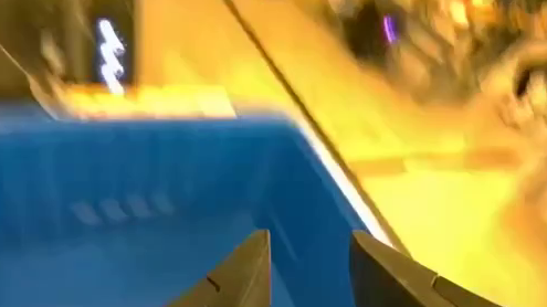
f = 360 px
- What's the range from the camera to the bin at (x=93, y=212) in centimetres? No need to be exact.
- About 46 cm.
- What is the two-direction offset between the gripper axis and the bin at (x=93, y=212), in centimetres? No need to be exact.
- It's 26 cm left and 14 cm down in the gripper's frame.
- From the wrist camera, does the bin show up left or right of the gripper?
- Left for the bin.
